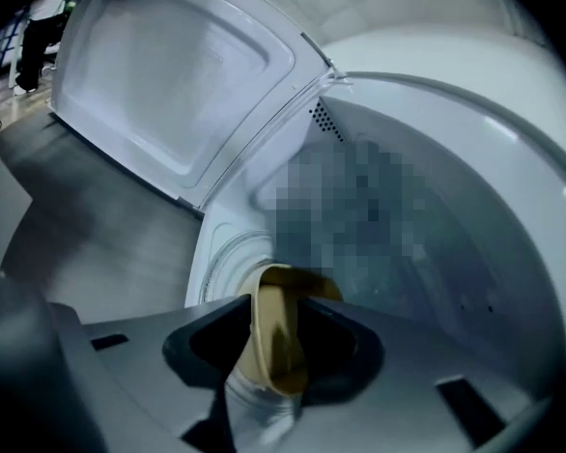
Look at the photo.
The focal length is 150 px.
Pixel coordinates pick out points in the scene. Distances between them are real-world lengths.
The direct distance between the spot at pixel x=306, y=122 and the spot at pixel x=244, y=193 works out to 11.7 centimeters.
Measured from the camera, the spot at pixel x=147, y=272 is 11.4 centimeters away.
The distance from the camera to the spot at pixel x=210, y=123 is 12.6 centimeters.
